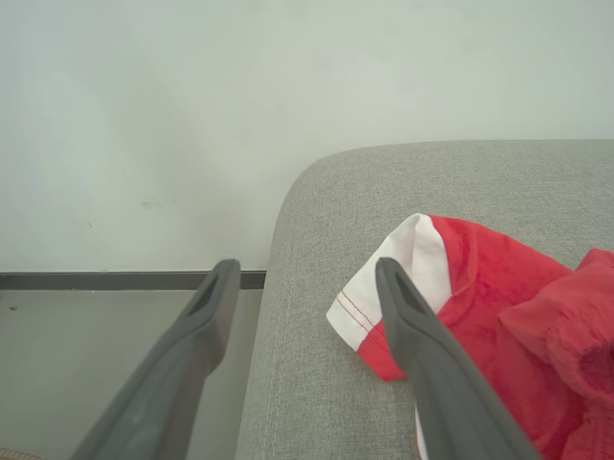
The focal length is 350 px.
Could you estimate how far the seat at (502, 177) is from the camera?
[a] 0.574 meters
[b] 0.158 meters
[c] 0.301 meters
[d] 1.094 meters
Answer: [c]
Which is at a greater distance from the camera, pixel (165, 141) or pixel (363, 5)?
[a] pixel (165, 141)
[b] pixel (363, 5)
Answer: [a]
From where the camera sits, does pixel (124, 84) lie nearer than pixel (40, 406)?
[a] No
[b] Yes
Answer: [b]
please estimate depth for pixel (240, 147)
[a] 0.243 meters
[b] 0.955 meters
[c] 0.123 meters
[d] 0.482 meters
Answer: [d]
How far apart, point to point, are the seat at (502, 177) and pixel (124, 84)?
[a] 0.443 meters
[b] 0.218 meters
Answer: [a]
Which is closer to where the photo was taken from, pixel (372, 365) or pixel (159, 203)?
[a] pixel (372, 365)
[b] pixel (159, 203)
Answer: [a]
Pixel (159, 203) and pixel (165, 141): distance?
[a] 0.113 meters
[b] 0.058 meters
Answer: [a]
